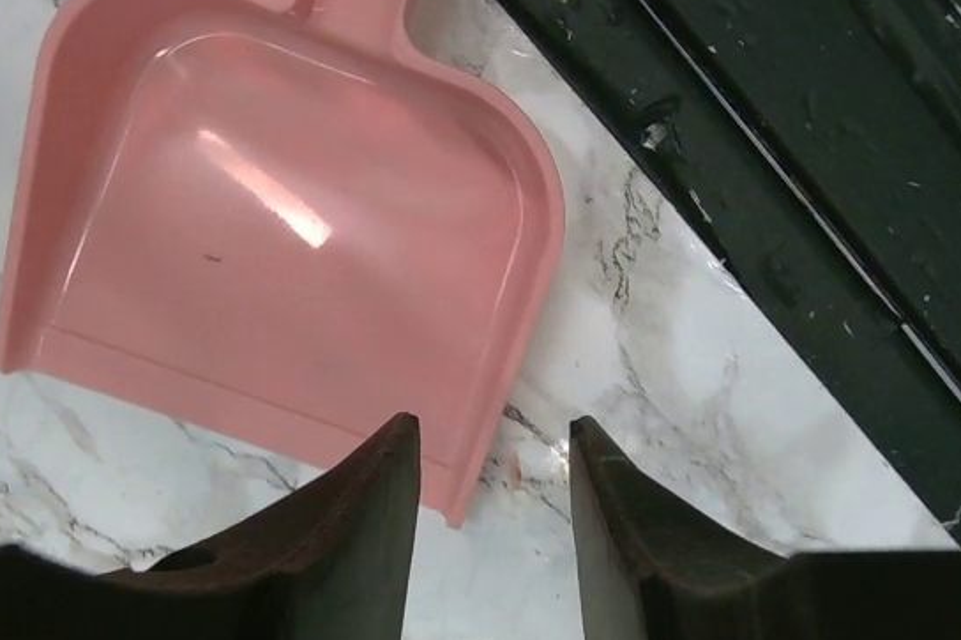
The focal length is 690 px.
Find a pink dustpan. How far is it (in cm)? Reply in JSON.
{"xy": [287, 228], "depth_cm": 20.3}
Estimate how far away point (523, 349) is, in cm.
19.3
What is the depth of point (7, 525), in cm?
21.8
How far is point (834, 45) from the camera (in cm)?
20.1
